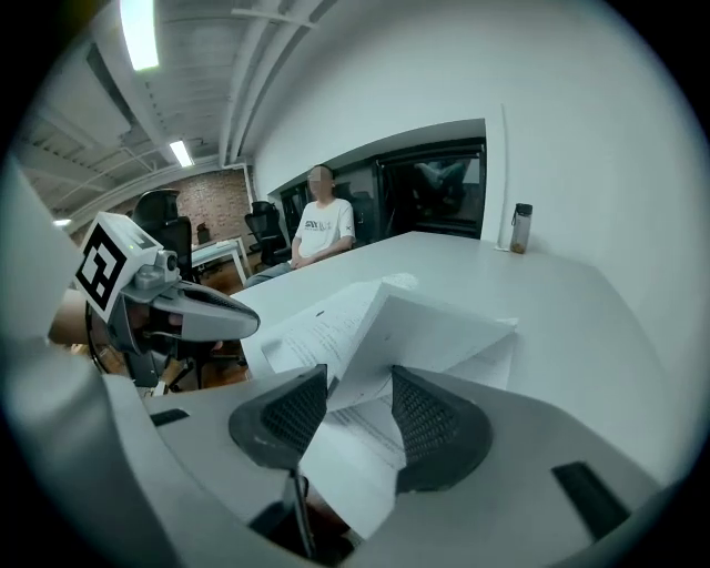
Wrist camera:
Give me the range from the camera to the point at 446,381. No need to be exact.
7 cm

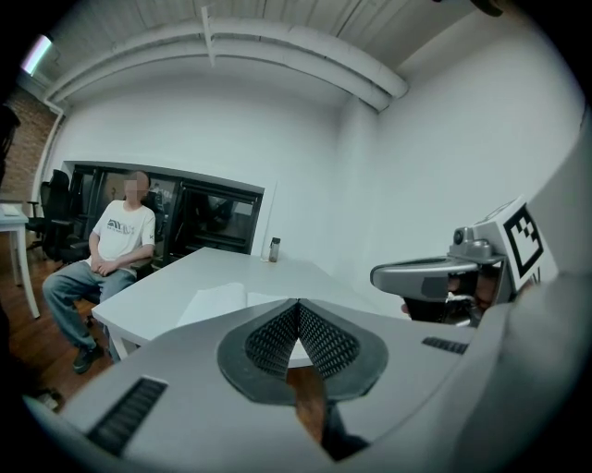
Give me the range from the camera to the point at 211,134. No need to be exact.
101 cm

